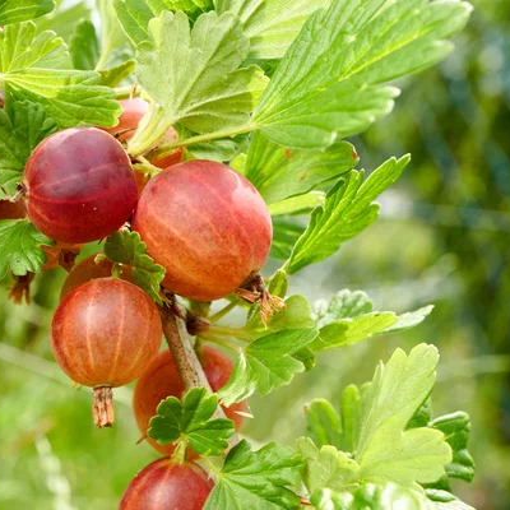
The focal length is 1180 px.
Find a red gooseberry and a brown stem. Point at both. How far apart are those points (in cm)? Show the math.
Red gooseberry: at (105, 338), depth ≈ 21.7 cm
Brown stem: at (186, 357), depth ≈ 23.0 cm
Difference in the image plane ≈ 1.6 cm
Depth difference = 23.0 - 21.7 = 1.3 cm
Distance = sqrt(difference in the image plane^2 + depth difference^2) = sqrt(1.6^2 + 1.3^2) = 2.1 cm
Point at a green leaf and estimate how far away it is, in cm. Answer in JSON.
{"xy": [393, 420], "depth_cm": 21.8}
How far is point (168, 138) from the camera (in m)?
0.24
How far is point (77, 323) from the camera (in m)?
0.22
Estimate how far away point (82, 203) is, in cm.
21.5
